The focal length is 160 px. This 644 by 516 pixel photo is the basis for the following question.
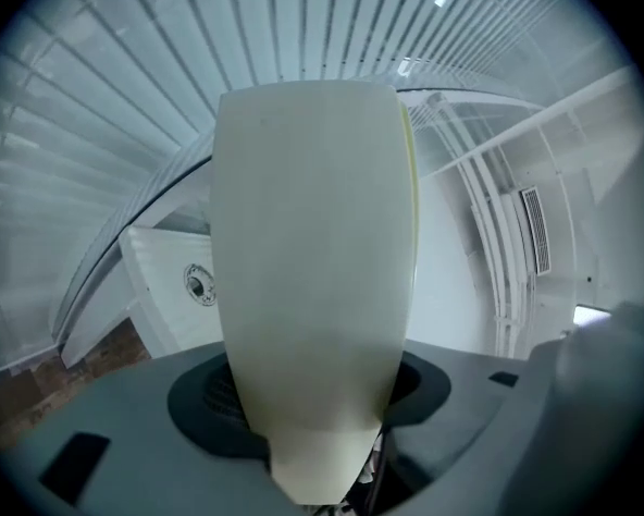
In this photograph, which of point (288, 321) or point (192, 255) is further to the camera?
point (192, 255)

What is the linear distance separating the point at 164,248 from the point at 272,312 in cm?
22.0

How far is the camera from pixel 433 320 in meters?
1.693

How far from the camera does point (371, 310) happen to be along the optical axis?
62 millimetres

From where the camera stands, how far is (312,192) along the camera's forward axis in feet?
0.186

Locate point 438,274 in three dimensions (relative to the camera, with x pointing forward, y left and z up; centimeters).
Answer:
(161.1, -128.7, -18.9)

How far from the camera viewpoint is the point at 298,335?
0.061m

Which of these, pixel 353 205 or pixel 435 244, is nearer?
pixel 353 205

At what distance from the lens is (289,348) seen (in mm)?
62

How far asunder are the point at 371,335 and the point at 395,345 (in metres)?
0.014

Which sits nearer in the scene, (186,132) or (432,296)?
(186,132)

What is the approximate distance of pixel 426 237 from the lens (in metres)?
1.512

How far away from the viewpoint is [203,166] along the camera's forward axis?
0.426ft

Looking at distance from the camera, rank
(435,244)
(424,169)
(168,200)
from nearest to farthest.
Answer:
(168,200), (424,169), (435,244)

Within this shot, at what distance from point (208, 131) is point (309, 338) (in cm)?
20.5

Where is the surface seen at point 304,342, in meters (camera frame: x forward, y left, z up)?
(0.061, 0.007, -0.034)

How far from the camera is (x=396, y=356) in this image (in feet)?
0.216

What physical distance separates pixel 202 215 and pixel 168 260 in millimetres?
122

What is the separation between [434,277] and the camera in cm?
159.8

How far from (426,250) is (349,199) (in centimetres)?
181.4

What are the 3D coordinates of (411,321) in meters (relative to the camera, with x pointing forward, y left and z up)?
(1.632, -0.987, -0.697)

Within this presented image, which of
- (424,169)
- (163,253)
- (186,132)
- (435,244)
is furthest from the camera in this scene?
(435,244)

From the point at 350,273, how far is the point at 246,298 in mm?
41
